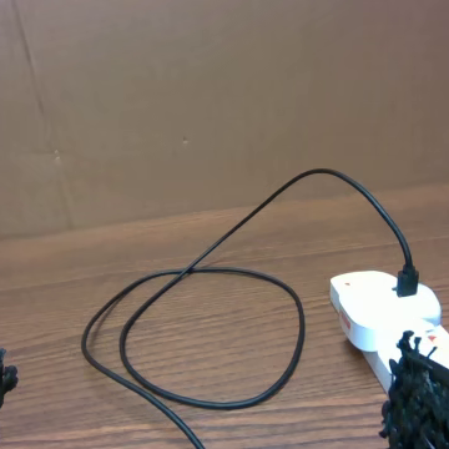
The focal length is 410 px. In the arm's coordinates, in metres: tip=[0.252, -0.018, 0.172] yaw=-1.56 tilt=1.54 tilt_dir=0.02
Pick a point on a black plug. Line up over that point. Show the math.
Black plug: pixel (407, 275)
Where the gripper would land: below the picture
Offset right in the picture ≈ 0.139 m
Offset up in the picture ≈ 0.183 m
Picture right, in the arm's axes = (cos(yaw), sin(yaw)) = (cos(-1.56), sin(-1.56)) = (0.011, -1.000)
Picture up, in the arm's axes = (-sin(yaw), cos(yaw)) = (1.000, 0.011)
Move = offset right * picture right + offset up * picture up = 0.139 * (0.011, -1.000) + 0.183 * (1.000, 0.011) = (0.185, -0.137) m
Target = tip + move = (0.252, -0.018) + (0.185, -0.137) = (0.437, -0.155) m
Length of the move = sqrt(0.185^2 + (-0.137)^2) = 0.230 m
Lined up before moving (within 0.02 m)? 0.230 >= 0.02, so no
